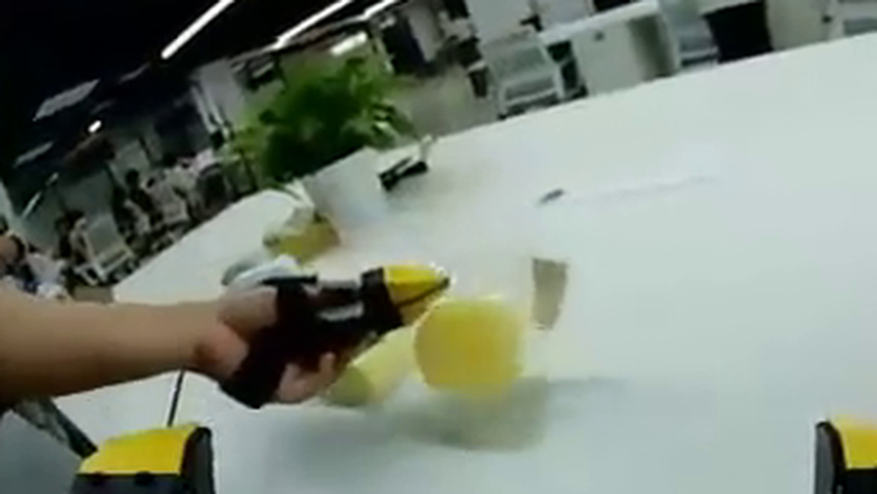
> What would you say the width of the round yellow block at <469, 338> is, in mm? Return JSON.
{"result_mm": 78}
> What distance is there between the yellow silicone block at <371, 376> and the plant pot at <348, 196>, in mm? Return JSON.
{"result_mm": 564}
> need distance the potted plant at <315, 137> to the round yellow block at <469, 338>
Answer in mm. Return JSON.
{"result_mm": 654}
